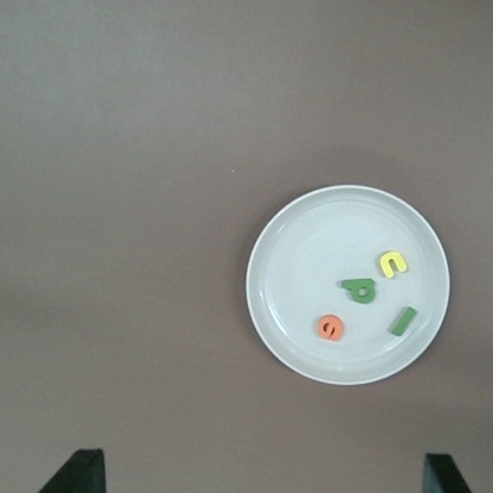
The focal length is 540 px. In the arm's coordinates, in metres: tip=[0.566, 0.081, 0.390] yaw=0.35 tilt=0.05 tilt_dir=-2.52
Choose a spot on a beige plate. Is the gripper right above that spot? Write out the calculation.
Beige plate: pixel (301, 245)
Going straight down, the gripper lands at: (307, 278)
Error right in the picture ≈ -0.005 m
Error up in the picture ≈ 0.033 m
Picture right, in the arm's axes = (cos(yaw), sin(yaw)) = (cos(0.35), sin(0.35)) = (0.939, 0.343)
Picture up, in the arm's axes = (-sin(yaw), cos(yaw)) = (-0.343, 0.939)
Move = error right × picture right + error up × picture up = -0.005 × (0.939, 0.343) + 0.033 × (-0.343, 0.939) = (-0.016, 0.029) m
New position = tip + move = (0.566, 0.081) + (-0.016, 0.029) = (0.550, 0.110) m
Length of the move = √((-0.016)² + 0.029²) = 0.033 m
Lined up (within 0.02 m)? 0.033 ≥ 0.02, so no
